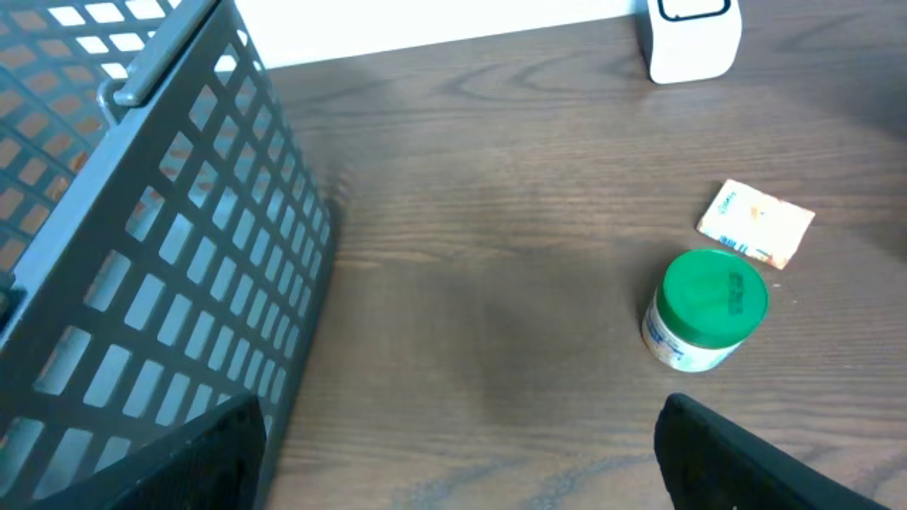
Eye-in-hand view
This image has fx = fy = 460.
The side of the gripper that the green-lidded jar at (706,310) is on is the right.
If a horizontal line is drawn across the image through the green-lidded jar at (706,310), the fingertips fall below it.
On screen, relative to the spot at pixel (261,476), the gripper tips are higher.
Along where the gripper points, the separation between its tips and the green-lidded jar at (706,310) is 18.6 centimetres.
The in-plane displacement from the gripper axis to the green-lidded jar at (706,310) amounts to 16.5 centimetres right and 9.4 centimetres down.
